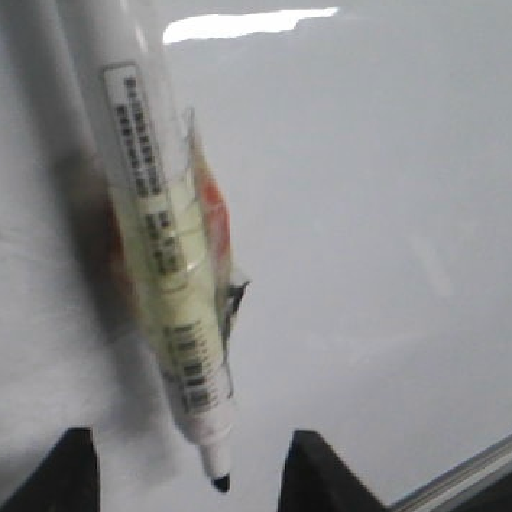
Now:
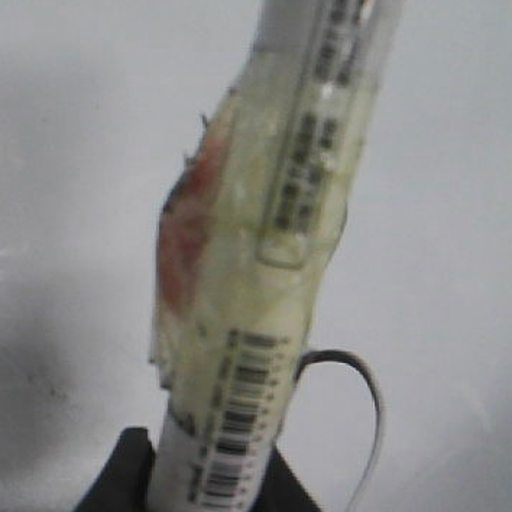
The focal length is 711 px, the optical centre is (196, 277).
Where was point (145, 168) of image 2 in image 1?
[233, 53]
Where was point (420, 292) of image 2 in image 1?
[466, 201]
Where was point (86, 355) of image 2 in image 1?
hidden
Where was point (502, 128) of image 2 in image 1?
out of view
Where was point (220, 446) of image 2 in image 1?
moved
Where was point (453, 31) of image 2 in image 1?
out of view
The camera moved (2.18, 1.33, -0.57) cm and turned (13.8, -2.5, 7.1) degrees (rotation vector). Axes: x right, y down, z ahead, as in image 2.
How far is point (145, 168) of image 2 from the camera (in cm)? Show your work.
In image 1: (233, 53)
Lens distortion: small
With the camera's turn undone = (233, 53) rotated by (-13.8, 2.5, -7.1) degrees = (245, 226)
Shift in x = 245 - 145 = 100 px
Pixels from centre = 245 - 196 = 49 px
Depth = (focal length * move right - pixels from centre * move ahead) / shift = (711 * 2.18 - 49 * (-0.57)) / 100 = (1549.98 - (-27.93)) / 100 = 1577.91 / 100 = 15.8 cm
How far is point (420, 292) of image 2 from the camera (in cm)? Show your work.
In image 1: (466, 201)
Lens distortion: small
With the camera's turn undone = (466, 201) rotated by (-13.8, 2.5, -7.1) degrees = (500, 337)
Shift in x = 500 - 420 = 80 px
Pixels from centre = 500 - 196 = 304 px
Depth = (focal length * move right - pixels from centre * move ahead) / shift = (711 * 2.18 - 304 * (-0.57)) / 80 = (1549.98 - (-173.28)) / 80 = 1723.26 / 80 = 21.5 cm
